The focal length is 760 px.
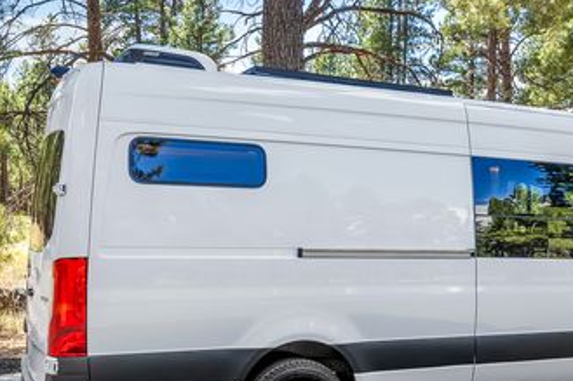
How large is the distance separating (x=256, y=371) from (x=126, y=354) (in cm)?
89

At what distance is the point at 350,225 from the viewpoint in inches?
207

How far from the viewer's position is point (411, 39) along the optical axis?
11045 mm

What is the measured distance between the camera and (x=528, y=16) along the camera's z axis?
32.7 ft

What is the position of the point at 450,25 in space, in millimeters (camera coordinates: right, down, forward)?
(2438, -2444, 11017)

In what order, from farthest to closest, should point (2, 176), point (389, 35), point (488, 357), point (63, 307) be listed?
1. point (2, 176)
2. point (389, 35)
3. point (488, 357)
4. point (63, 307)

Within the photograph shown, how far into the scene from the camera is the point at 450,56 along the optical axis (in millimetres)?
13107

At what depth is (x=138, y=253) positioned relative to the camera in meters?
4.69

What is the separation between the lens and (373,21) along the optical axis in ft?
42.8

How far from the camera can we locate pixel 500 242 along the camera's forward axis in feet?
18.6

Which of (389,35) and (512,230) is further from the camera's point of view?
(389,35)

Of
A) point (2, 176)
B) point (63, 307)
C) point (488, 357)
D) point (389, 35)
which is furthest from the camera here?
point (2, 176)

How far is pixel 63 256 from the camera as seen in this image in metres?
4.64

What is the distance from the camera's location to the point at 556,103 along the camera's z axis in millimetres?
18361

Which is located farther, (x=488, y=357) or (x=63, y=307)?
(x=488, y=357)

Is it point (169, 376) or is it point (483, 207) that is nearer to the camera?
point (169, 376)

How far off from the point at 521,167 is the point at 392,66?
4.69 meters

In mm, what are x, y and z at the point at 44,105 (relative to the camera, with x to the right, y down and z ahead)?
(-3649, -1296, 11945)

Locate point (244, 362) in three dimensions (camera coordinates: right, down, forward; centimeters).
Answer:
(-26, 111, 490)

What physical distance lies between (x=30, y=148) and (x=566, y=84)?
1313cm

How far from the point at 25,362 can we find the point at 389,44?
7.52 meters

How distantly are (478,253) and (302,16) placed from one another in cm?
445

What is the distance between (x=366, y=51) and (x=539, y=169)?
4274mm
